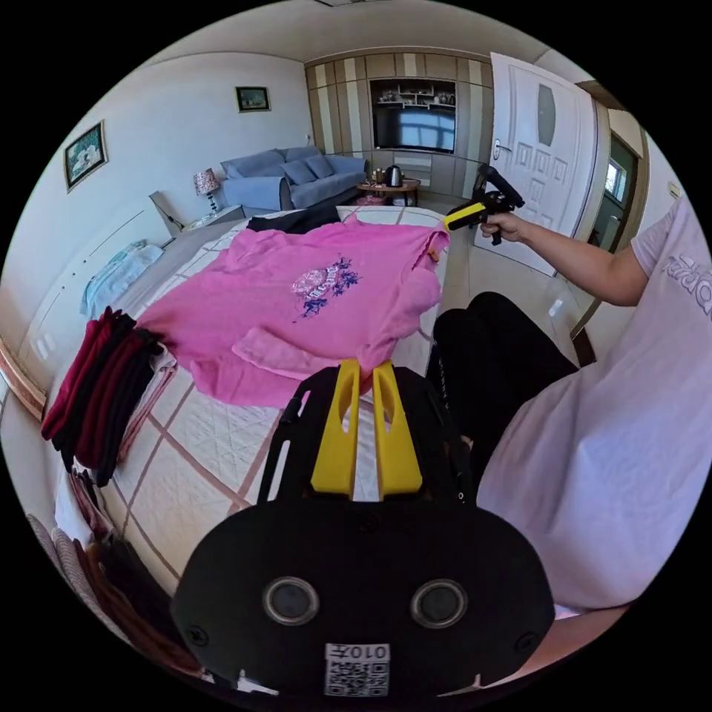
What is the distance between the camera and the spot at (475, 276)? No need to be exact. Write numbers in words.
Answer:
One thousand three hundred twenty-seven millimetres
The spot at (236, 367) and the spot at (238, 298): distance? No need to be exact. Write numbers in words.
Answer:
One hundred ninety-seven millimetres
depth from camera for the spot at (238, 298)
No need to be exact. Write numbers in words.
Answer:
Three hundred ninety-eight millimetres
